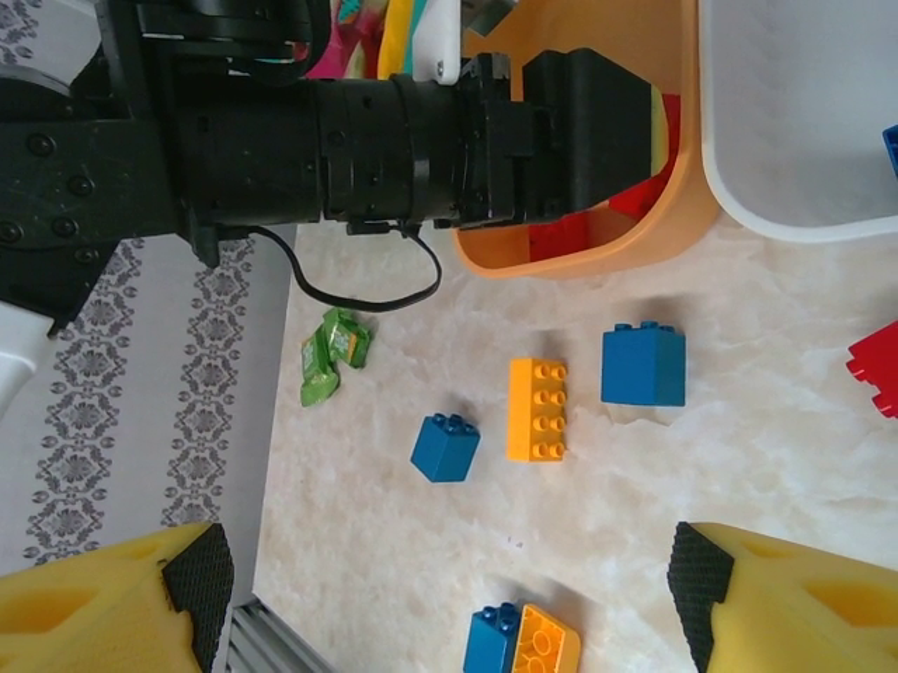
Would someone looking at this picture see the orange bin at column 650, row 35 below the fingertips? No.
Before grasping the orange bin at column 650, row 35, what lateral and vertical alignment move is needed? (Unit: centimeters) Shift it 12.4 centimetres to the right and 9.6 centimetres up.
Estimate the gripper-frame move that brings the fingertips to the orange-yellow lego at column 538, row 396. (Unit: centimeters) The hand-frame displacement from the fingertips to the orange-yellow lego at column 538, row 396 is 5.4 centimetres to the right, 10.3 centimetres down and 21.9 centimetres forward.
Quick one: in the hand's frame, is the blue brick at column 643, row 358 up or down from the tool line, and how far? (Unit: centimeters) The up/down move of the end effector in its own frame that lines it up with the blue brick at column 643, row 358 is 5.7 centimetres down.
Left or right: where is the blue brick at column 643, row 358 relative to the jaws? Pretty sure it's right.
